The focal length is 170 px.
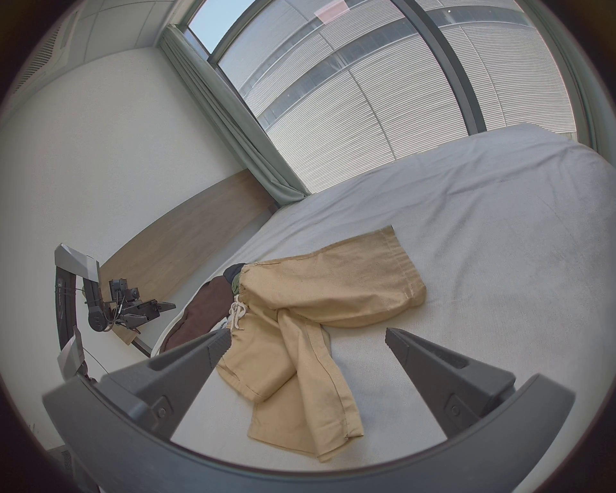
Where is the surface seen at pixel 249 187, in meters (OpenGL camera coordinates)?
(-0.484, 0.510, -1.323)

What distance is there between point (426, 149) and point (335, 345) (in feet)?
4.075

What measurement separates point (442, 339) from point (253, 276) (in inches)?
16.59

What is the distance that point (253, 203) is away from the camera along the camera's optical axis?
4.345 ft

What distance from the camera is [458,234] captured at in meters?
0.233

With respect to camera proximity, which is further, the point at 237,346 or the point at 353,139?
the point at 353,139

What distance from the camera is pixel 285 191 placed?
1300 mm

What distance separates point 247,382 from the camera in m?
0.220

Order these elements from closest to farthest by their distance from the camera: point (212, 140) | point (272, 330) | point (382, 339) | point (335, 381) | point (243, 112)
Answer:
point (335, 381), point (382, 339), point (272, 330), point (243, 112), point (212, 140)

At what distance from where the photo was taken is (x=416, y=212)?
0.357 m

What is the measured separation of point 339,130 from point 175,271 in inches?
54.76

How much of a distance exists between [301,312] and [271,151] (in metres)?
1.255

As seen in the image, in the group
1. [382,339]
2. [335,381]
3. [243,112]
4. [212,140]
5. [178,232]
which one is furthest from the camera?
[212,140]

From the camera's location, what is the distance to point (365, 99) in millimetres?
803

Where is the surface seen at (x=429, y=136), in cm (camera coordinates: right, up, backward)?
(78.1, 70.5, -78.3)

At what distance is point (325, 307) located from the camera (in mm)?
251

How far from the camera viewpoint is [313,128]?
3.454 feet

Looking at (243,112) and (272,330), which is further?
(243,112)

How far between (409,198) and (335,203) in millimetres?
381

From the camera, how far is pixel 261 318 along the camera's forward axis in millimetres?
329

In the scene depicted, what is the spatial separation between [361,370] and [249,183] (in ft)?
4.796

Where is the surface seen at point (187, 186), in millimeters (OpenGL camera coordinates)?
(-837, 429, -975)
